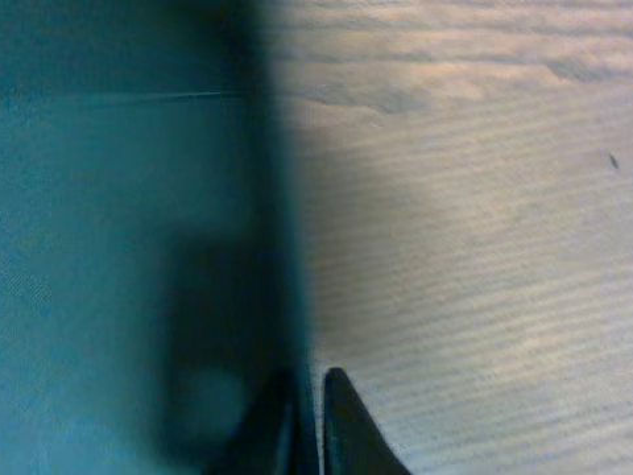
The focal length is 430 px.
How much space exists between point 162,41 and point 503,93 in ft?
0.443

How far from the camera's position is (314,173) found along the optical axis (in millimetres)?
157

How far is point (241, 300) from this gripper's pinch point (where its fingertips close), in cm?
5.6

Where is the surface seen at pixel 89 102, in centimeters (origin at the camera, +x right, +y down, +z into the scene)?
(-8.0, -4.7, 14.8)

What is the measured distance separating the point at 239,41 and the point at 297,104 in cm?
3.3

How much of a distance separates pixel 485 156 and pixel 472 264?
4.4 centimetres

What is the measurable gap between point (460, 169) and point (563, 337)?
2.90 inches

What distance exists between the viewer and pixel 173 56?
0.156m

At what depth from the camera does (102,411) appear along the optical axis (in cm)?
13.3

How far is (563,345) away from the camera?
0.526 ft

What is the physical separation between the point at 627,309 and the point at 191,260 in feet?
0.544

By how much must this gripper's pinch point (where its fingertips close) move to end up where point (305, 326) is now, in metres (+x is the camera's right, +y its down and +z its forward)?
(-0.001, -0.003, 0.052)

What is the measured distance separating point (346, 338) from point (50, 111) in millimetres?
129

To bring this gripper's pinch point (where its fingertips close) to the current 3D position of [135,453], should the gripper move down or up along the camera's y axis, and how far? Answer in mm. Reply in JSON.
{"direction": "down", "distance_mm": 34}

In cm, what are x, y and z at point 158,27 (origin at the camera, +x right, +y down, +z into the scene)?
(-5.9, -7.8, 15.7)

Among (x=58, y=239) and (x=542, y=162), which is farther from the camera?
(x=542, y=162)

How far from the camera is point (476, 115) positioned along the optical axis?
0.565 ft

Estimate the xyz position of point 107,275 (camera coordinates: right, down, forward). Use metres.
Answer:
(-0.069, 0.012, 0.140)

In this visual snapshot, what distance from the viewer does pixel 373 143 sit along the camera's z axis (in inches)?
6.42

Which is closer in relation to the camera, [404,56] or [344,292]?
[344,292]

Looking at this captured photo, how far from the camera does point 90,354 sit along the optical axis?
13.5 cm

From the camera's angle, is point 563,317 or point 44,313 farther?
point 563,317

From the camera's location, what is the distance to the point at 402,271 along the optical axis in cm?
15.6

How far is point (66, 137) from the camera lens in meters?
0.144

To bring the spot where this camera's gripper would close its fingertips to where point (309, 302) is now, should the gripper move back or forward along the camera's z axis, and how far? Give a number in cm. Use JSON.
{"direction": "forward", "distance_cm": 5.4}
